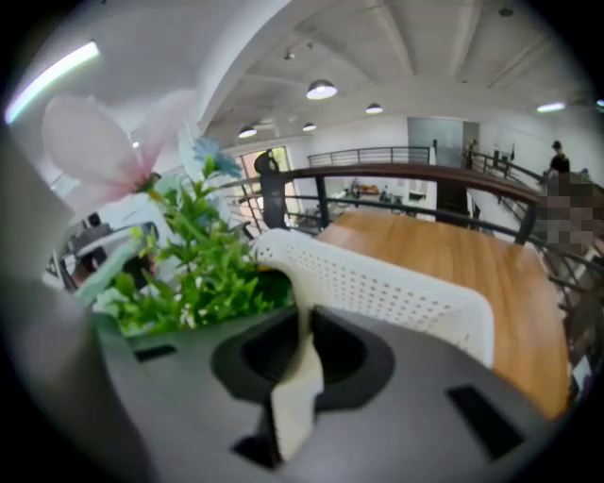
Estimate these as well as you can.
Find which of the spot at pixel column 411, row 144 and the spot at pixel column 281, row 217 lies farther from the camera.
spot at pixel column 411, row 144

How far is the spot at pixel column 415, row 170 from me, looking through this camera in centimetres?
53.8

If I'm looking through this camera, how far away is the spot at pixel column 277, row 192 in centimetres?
94.9

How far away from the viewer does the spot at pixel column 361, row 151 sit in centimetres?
545.7

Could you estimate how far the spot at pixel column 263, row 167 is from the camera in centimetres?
98.3

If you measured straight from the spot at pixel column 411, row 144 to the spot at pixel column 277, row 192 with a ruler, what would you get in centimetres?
621.3

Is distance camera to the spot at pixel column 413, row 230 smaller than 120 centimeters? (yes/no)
yes

